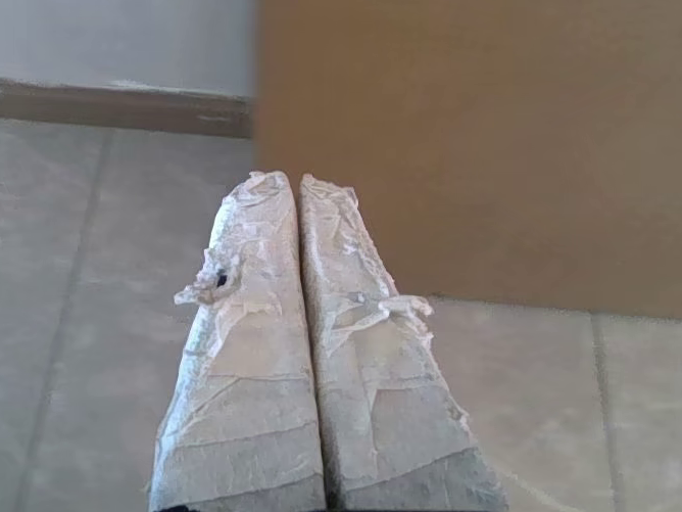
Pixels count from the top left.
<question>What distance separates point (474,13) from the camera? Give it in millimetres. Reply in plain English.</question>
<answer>Along the camera's viewing axis, point (474,13) is 396 millimetres out.</answer>
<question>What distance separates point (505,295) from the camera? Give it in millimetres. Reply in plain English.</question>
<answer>Along the camera's viewing axis, point (505,295) is 773 millimetres out.</answer>
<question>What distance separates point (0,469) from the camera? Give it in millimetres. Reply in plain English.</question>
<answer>Along the camera's viewing axis, point (0,469) is 648 millimetres out.</answer>
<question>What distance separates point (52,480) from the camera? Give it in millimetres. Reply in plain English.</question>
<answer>Along the camera's viewing axis, point (52,480) is 652 millimetres out.</answer>
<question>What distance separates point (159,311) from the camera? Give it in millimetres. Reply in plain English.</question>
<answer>Along the camera's viewing axis, point (159,311) is 745 millimetres out.</answer>
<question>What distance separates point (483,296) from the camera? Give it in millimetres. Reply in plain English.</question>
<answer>Along the camera's viewing axis, point (483,296) is 776 millimetres out.</answer>
